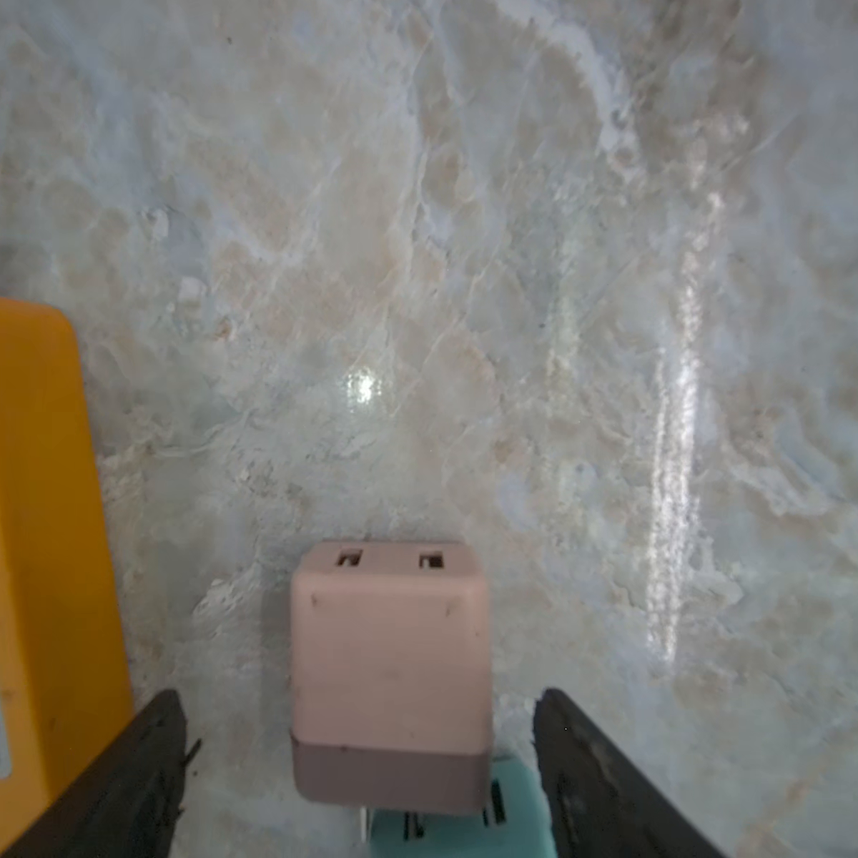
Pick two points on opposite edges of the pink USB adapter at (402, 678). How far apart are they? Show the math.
Actual span ≈ 4.0 cm
Edge pixels: (290, 678), (491, 678)
Span in the image = 491 − 290 = 201 px
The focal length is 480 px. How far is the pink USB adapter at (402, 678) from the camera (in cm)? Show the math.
Depth = focal length × actual span / span in the image = 480 × 4.0 / 201 = 9.6 cm
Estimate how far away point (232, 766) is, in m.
0.130
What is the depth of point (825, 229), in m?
0.099
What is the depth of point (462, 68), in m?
0.105
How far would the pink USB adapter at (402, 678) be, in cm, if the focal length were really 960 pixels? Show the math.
Depth = focal length × actual span / span in the image = 960 × 4.0 / 201 = 19.1 cm
